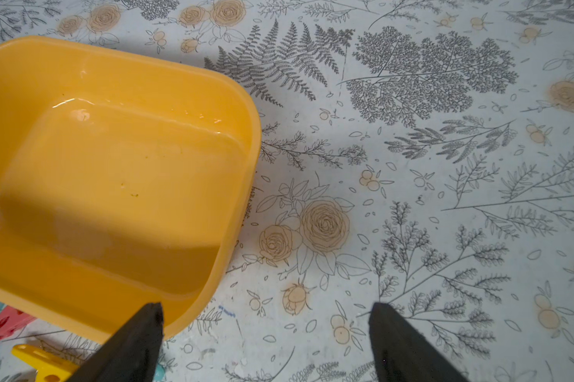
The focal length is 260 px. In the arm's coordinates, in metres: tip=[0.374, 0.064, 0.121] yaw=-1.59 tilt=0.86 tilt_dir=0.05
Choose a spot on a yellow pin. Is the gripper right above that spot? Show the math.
Yellow pin: pixel (54, 368)
Going straight down, the gripper lands at: (278, 302)
Offset right in the picture: about -0.157 m
Offset up in the picture: about -0.039 m
Picture right, in the arm's axes = (cos(yaw), sin(yaw)) = (cos(-1.59), sin(-1.59)) = (-0.019, -1.000)
Picture up, in the arm's axes = (-sin(yaw), cos(yaw)) = (1.000, -0.019)
Move = offset right * picture right + offset up * picture up = -0.157 * (-0.019, -1.000) + (-0.039) * (1.000, -0.019) = (-0.036, 0.158) m
New position = tip + move = (0.374, 0.064) + (-0.036, 0.158) = (0.338, 0.222) m
Length of the move = sqrt((-0.036)^2 + 0.158^2) = 0.162 m
Lined up (within 0.02 m)? 0.162 >= 0.02, so no
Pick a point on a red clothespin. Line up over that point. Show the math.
Red clothespin: pixel (13, 320)
Going straight down, the gripper lands at: (278, 302)
Offset right in the picture: about -0.203 m
Offset up in the picture: about -0.013 m
Picture right, in the arm's axes = (cos(yaw), sin(yaw)) = (cos(-1.59), sin(-1.59)) = (-0.019, -1.000)
Picture up, in the arm's axes = (-sin(yaw), cos(yaw)) = (1.000, -0.019)
Move = offset right * picture right + offset up * picture up = -0.203 * (-0.019, -1.000) + (-0.013) * (1.000, -0.019) = (-0.009, 0.203) m
New position = tip + move = (0.374, 0.064) + (-0.009, 0.203) = (0.365, 0.267) m
Length of the move = sqrt((-0.009)^2 + 0.203^2) = 0.203 m
Already lined up (within 0.02 m)? 0.203 >= 0.02, so no
